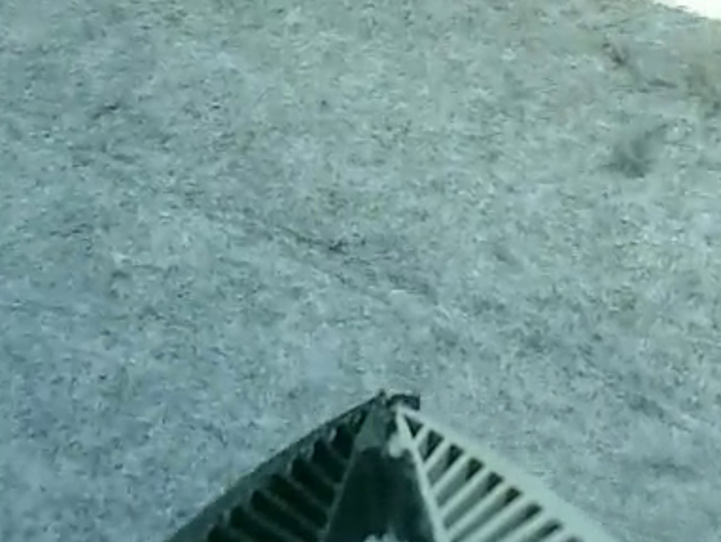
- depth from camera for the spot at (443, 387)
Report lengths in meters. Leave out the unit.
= 0.219
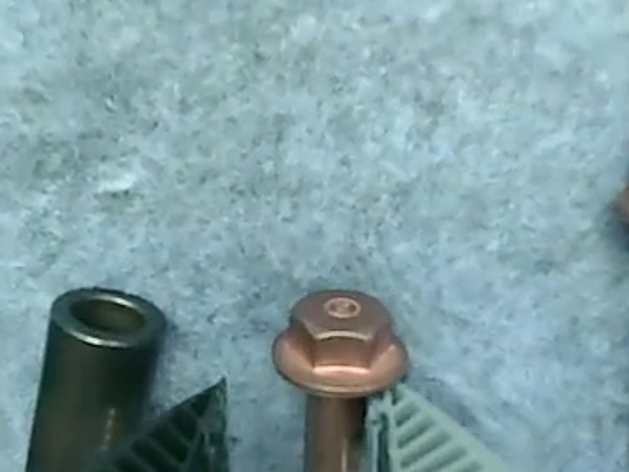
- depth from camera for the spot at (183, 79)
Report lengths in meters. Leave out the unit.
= 0.115
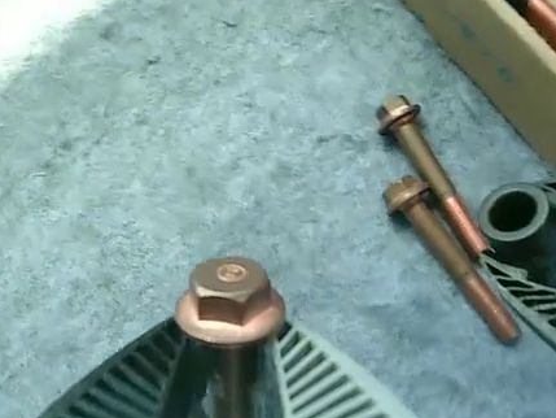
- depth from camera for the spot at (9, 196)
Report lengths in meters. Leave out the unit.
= 0.281
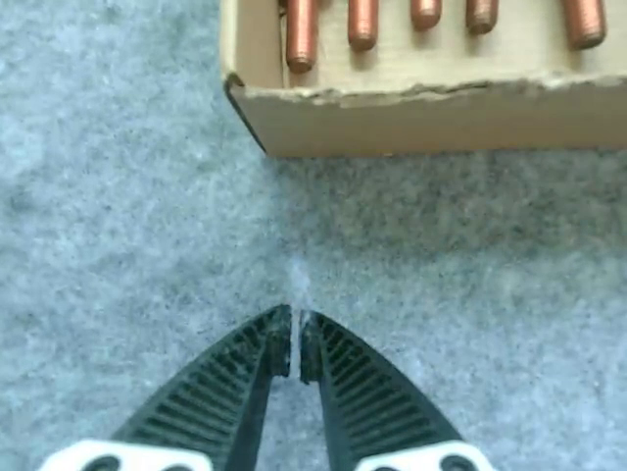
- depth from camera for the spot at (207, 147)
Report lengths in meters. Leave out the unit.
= 0.148
